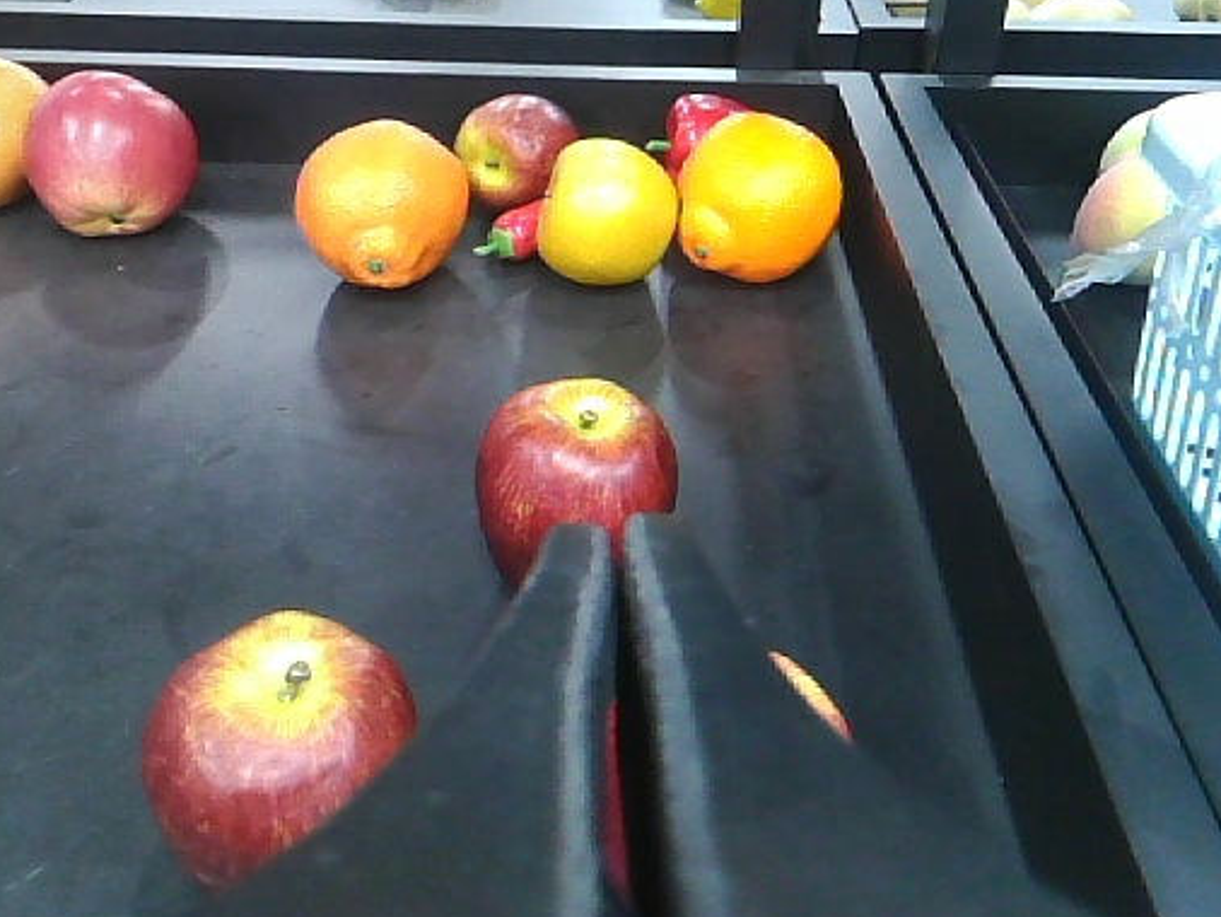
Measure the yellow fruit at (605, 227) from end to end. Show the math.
Actual size ≈ 7.8 cm
Edge pixels: (591, 283), (627, 145)
Size in pixels = √((627 − 591)² + (283 − 145)²) = 143 px
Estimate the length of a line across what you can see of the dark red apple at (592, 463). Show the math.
Actual size ≈ 7.6 cm
Edge pixels: (476, 499), (672, 440)
Size in pixels = √((672 − 476)² + (499 − 440)²) = 205 px
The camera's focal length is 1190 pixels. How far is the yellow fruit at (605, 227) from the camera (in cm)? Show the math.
Distance from the camera = focal length × actual size ÷ size in pixels = 1190 × 7.8 ÷ 143 = 64.9 cm
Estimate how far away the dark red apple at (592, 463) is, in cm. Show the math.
Distance from the camera = focal length × actual size ÷ size in pixels = 1190 × 7.6 ÷ 205 = 44.1 cm
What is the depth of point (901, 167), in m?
0.667
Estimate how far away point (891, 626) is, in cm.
45.3
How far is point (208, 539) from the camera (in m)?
0.492
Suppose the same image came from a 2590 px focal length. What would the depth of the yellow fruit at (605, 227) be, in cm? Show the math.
Distance from the camera = focal length × actual size ÷ size in pixels = 2590 × 7.8 ÷ 143 = 141.3 cm
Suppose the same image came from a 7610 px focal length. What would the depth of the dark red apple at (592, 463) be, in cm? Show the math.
Distance from the camera = focal length × actual size ÷ size in pixels = 7610 × 7.6 ÷ 205 = 282.1 cm
